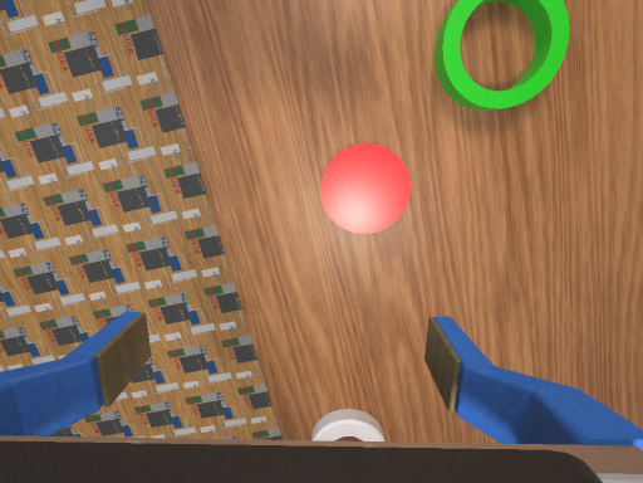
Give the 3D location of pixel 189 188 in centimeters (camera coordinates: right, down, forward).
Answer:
(-41.2, -16.6, 108.7)

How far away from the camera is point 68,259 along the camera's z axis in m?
1.157

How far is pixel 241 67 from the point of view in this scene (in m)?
0.324

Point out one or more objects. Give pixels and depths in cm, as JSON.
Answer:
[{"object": "coaster", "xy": [366, 188], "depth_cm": 34.8}]

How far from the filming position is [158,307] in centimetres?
119.8

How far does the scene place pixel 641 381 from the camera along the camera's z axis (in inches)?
16.03

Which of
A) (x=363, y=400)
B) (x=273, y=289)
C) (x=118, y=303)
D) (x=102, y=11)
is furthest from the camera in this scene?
(x=118, y=303)

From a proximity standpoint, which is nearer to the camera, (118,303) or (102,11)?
(102,11)

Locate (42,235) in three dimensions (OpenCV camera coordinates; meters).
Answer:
(-0.907, -0.018, 1.136)

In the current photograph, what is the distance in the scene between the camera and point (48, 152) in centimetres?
106.5

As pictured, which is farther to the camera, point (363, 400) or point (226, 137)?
point (363, 400)

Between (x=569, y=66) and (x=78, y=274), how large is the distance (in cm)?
137.0

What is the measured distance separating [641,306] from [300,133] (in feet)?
1.346

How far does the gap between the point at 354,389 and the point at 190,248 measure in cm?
87.5

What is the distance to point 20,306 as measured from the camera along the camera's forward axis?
47.45 inches

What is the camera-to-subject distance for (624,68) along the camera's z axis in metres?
0.320

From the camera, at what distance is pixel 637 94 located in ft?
1.068

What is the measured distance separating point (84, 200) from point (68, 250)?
18.6 centimetres
